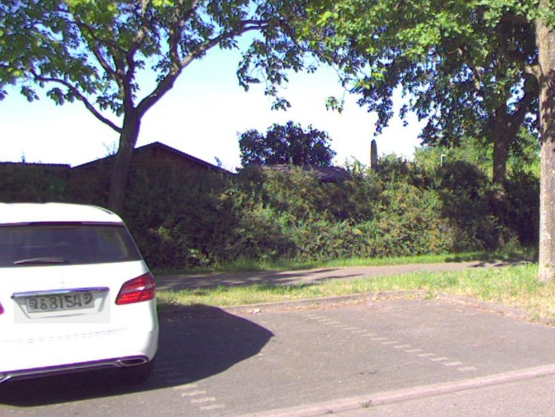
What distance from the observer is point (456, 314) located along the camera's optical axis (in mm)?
9240

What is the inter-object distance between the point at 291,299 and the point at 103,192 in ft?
22.6

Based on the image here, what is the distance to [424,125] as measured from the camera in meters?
23.0

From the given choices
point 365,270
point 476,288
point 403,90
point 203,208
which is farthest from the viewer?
point 403,90

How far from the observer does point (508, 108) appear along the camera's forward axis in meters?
23.3

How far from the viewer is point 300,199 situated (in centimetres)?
1671

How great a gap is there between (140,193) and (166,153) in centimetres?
324

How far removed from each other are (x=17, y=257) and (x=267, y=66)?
1536 centimetres

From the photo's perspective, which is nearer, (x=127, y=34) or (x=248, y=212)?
(x=248, y=212)

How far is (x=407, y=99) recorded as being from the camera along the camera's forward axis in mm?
20962

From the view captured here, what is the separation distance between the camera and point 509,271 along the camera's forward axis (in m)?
12.1

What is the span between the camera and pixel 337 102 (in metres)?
17.3

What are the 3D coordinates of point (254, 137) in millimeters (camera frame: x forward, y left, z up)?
(26805, 837, 2674)

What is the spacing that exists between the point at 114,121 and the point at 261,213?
4.05m

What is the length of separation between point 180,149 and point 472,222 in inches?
328

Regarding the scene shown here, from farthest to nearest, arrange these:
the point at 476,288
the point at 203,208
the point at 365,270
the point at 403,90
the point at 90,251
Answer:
the point at 403,90 → the point at 203,208 → the point at 365,270 → the point at 476,288 → the point at 90,251

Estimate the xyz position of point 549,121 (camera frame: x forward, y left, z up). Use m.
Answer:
(10.07, -4.21, 1.29)

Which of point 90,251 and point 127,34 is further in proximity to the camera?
point 127,34

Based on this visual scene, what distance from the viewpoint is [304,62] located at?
19.1 metres

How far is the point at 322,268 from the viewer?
1418 cm

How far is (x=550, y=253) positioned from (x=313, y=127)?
17.7 meters

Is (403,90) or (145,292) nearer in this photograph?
(145,292)

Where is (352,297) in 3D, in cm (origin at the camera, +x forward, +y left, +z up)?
(1075, -122, -136)
